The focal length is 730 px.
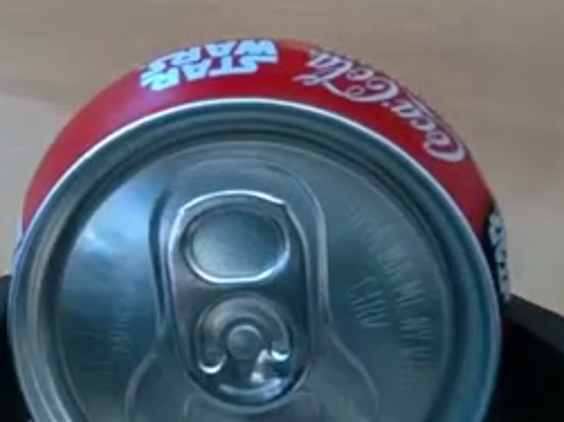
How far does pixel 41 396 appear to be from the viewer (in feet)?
0.28

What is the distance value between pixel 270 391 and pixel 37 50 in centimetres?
13.7

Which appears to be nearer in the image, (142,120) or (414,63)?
(142,120)

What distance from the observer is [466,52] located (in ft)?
0.63

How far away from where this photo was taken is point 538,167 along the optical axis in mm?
201

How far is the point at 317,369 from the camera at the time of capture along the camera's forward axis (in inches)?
3.34

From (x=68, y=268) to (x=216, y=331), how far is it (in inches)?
0.73

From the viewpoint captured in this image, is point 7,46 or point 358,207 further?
point 7,46

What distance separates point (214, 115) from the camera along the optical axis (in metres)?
0.08

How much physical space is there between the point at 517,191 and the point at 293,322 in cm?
13.4

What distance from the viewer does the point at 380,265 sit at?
83 mm

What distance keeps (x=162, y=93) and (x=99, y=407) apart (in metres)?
0.04

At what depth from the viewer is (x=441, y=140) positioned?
0.09m

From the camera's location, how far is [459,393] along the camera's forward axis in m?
0.09

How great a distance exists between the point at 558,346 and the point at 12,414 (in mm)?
66

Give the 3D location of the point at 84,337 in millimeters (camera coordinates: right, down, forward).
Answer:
(-23, 15, 84)

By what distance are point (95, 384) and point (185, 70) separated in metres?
0.04

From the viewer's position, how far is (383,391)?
3.37 inches

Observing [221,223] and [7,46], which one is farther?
[7,46]

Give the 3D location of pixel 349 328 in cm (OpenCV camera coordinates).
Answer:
(0.7, 1.3, 8.4)

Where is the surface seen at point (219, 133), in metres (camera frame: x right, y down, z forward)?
(-0.007, -0.009, 0.080)
